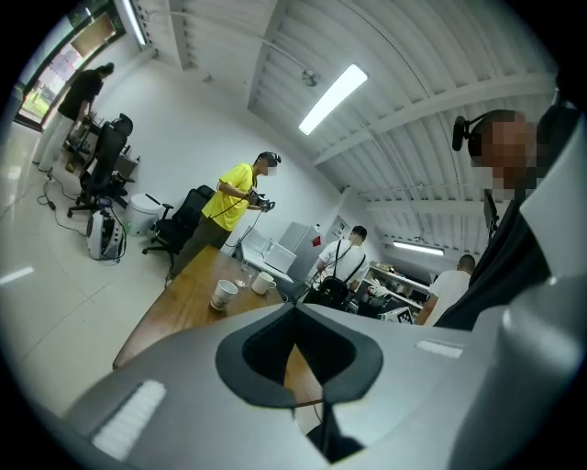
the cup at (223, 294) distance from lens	0.41 metres
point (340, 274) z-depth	1.25 metres
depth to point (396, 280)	3.01 metres
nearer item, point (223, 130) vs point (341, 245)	point (341, 245)
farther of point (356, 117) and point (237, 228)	point (237, 228)
